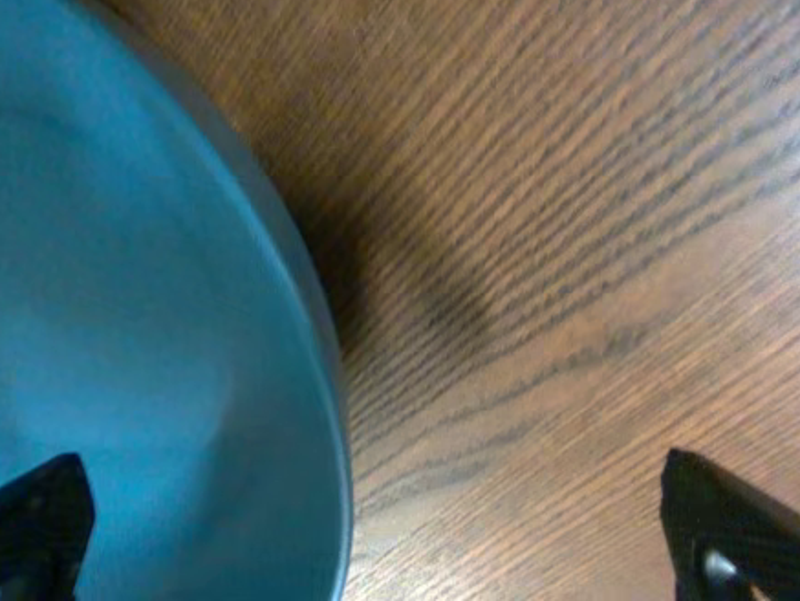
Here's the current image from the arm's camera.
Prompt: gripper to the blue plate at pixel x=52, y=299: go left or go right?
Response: left

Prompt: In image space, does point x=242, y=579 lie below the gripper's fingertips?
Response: yes

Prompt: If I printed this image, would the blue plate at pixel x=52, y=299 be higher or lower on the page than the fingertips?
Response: higher

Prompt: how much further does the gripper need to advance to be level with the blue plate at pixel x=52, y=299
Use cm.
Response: approx. 6.4 centimetres

